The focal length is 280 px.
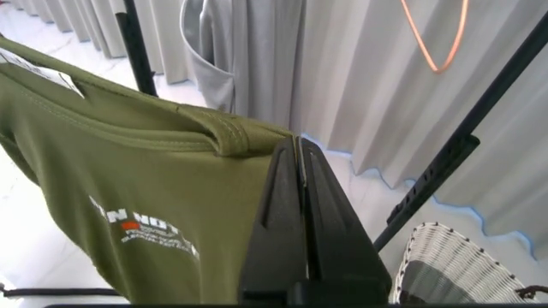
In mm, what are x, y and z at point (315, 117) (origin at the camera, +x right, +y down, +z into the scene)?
(210, -182, 1355)

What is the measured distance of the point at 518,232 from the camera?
3.777 feet

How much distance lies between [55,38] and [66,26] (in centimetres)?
11.7

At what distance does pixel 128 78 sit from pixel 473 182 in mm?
1883

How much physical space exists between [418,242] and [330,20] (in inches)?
32.26

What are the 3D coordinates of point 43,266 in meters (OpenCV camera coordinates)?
(-0.796, 0.387, 0.956)

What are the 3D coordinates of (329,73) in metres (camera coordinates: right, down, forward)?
(0.242, -0.349, 1.182)

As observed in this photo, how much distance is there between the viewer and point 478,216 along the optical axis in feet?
3.949

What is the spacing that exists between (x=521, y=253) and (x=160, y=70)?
2.001 meters

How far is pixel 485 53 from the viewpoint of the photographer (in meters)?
0.798

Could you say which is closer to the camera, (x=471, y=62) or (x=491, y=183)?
(x=471, y=62)

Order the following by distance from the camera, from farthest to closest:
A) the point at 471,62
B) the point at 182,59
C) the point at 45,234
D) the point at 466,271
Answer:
1. the point at 182,59
2. the point at 45,234
3. the point at 471,62
4. the point at 466,271

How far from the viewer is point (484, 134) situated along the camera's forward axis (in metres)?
0.978

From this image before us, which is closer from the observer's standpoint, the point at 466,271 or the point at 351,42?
the point at 466,271

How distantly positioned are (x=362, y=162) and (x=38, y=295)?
128.9 centimetres

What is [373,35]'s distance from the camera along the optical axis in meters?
0.976

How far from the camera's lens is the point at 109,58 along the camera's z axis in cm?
183.1

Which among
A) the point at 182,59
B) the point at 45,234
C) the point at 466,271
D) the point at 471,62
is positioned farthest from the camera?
the point at 182,59

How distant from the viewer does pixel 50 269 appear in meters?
0.951

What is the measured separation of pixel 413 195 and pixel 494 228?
0.887 m

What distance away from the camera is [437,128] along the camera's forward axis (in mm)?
1013

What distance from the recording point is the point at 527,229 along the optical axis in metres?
1.115

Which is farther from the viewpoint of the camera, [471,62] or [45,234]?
[45,234]
